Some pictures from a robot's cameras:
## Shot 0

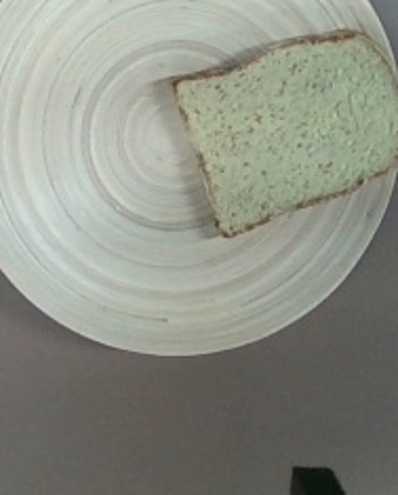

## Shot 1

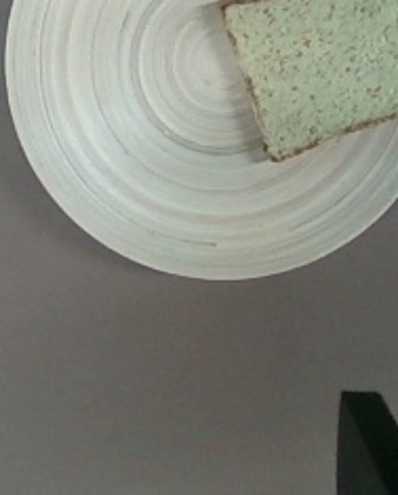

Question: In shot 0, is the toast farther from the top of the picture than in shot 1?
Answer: yes

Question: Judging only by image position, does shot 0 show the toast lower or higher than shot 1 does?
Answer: lower

